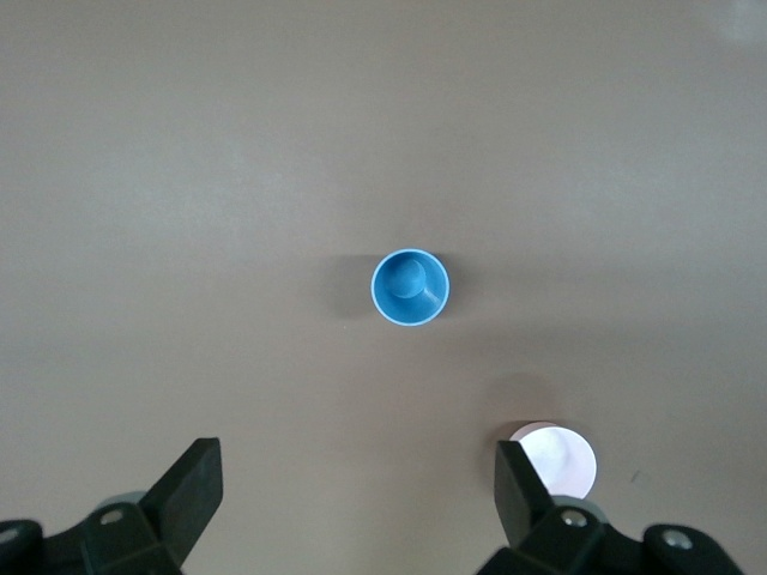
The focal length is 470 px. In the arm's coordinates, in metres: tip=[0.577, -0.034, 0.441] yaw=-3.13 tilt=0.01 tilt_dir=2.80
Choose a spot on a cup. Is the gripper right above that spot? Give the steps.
Cup: at (409, 284)
Where the gripper would land: (375, 308)
Error right in the picture ≈ 0.043 m
Error up in the picture ≈ 0.032 m
Picture right, in the arm's axes = (cos(yaw), sin(yaw)) = (cos(-3.13), sin(-3.13)) = (-1.000, -0.012)
Picture up, in the arm's axes = (-sin(yaw), cos(yaw)) = (0.012, -1.000)
Move = error right * picture right + error up * picture up = 0.043 * (-1.000, -0.012) + 0.032 * (0.012, -1.000) = (-0.043, -0.033) m
Target = tip + move = (0.577, -0.034) + (-0.043, -0.033) = (0.534, -0.067) m
Length of the move = sqrt((-0.043)^2 + (-0.033)^2) = 0.054 m
Lined up (within 0.02 m)? 0.054 >= 0.02, so no
